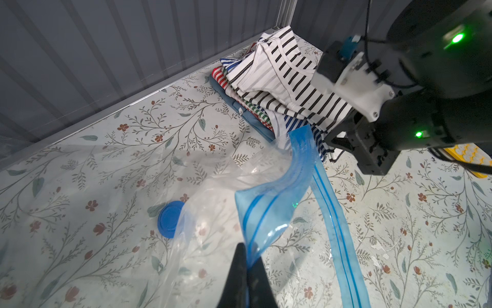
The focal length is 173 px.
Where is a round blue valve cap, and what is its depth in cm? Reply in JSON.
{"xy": [170, 218], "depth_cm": 27.2}
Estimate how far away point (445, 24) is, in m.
0.098
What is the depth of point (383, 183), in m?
0.360
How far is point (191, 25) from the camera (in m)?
0.410
